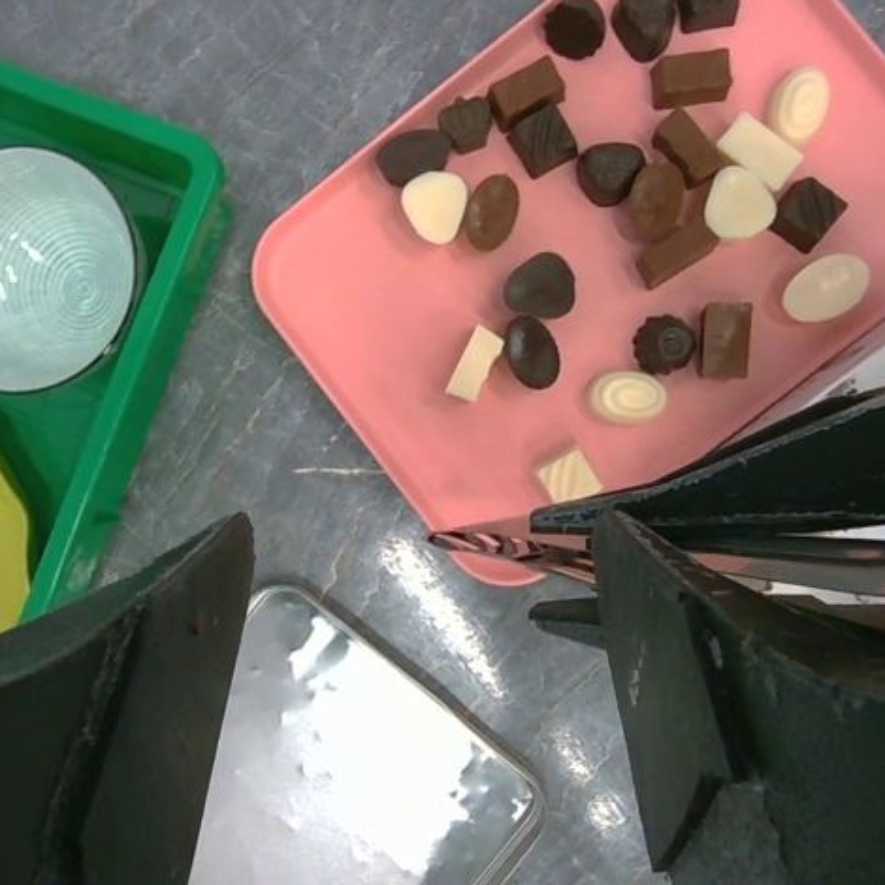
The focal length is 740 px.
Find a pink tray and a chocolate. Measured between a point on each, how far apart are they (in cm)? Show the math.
Pink tray: pixel (385, 302), depth: about 37.3 cm
Chocolate: pixel (627, 170), depth: about 34.8 cm
Offset across the image: about 13.0 cm
Depth offset = 37.3 - 34.8 = 2.5 cm
Straight-line distance = sqrt(offset across the image^2 + depth offset^2) = sqrt(13.0^2 + 2.5^2) = 13.2 cm
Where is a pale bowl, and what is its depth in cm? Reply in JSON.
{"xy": [17, 264], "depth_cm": 35.7}
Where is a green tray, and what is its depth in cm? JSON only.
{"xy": [177, 264], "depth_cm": 32.1}
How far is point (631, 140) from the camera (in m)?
0.363
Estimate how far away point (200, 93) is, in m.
0.384
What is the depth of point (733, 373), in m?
0.343
